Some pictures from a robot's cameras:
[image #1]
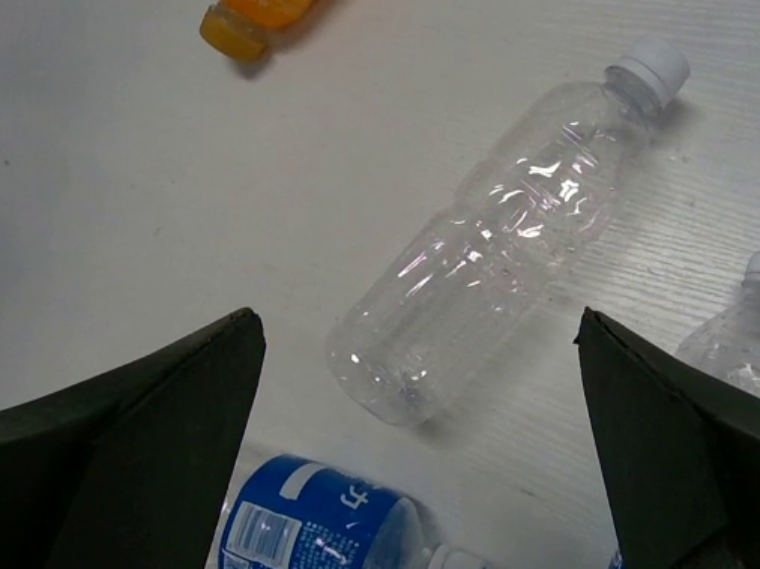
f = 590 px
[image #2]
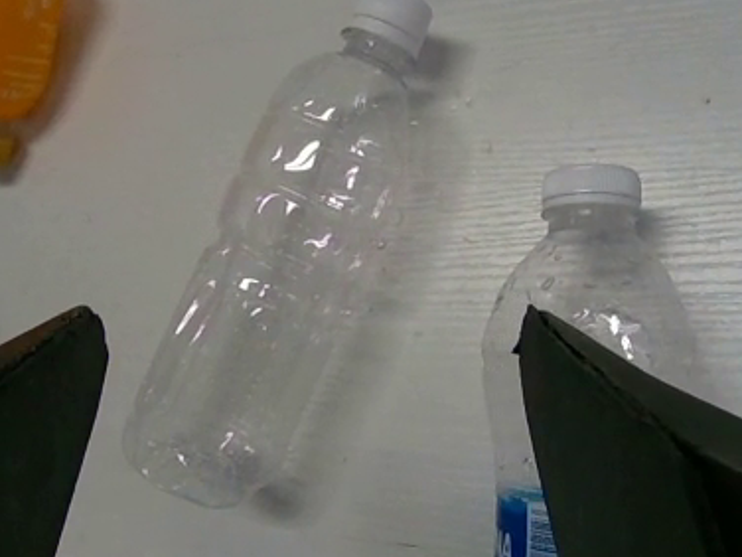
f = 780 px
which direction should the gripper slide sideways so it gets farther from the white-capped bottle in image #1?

left

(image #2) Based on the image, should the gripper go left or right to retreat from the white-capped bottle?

right

